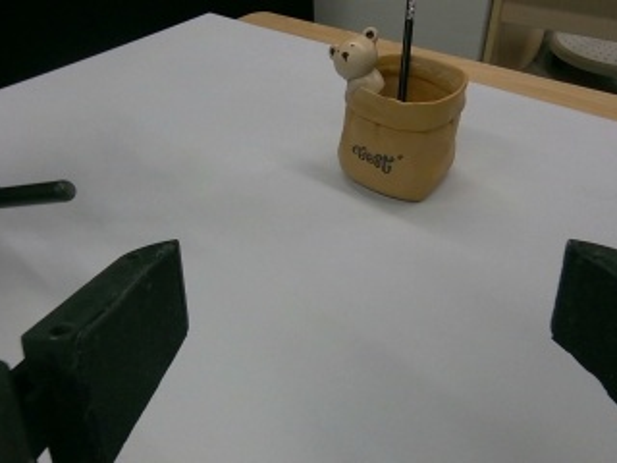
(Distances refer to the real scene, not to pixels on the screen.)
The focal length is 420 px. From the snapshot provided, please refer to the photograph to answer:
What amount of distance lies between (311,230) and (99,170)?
19.8cm

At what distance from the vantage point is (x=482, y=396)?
19.2cm

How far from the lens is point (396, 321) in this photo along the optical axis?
0.742 ft

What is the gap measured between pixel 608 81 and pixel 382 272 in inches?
73.09

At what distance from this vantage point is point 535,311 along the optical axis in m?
0.221

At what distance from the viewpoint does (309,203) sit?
0.996ft

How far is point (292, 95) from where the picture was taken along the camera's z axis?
1.403 ft

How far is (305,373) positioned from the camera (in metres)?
0.210

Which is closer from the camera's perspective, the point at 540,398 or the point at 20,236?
the point at 540,398

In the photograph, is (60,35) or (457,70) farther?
(60,35)

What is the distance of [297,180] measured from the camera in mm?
325

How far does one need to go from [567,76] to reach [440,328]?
186.5 cm

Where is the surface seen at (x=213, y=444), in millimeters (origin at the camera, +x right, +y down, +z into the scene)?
(-43, 96, 190)

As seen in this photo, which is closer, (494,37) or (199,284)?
(199,284)

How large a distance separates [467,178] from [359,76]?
11.6 cm

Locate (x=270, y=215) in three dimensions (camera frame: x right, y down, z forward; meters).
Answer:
(-0.026, -0.012, 0.298)

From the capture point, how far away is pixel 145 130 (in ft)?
1.317
